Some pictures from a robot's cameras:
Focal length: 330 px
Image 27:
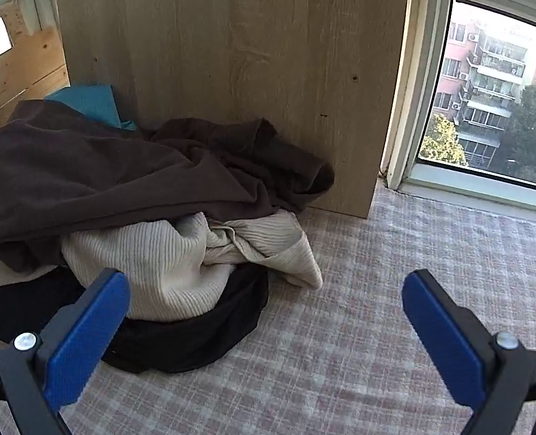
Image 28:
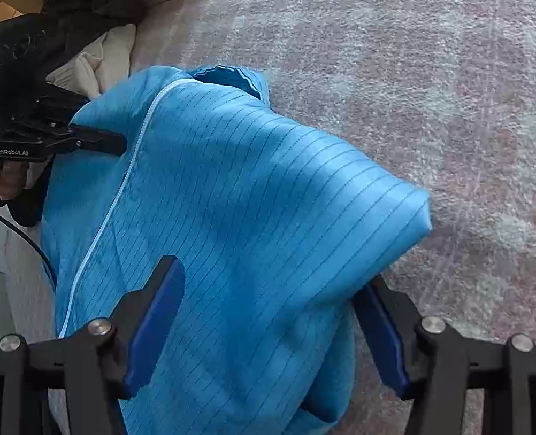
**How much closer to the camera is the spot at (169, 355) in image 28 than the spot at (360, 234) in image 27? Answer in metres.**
0.248m.

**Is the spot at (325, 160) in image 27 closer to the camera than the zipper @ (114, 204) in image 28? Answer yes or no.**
No.

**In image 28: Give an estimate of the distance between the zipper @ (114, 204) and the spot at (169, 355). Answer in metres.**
Approx. 0.091m.

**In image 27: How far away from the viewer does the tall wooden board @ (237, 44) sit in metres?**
Approx. 0.277m.

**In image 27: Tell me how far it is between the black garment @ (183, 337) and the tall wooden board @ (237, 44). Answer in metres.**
Approx. 0.275m.

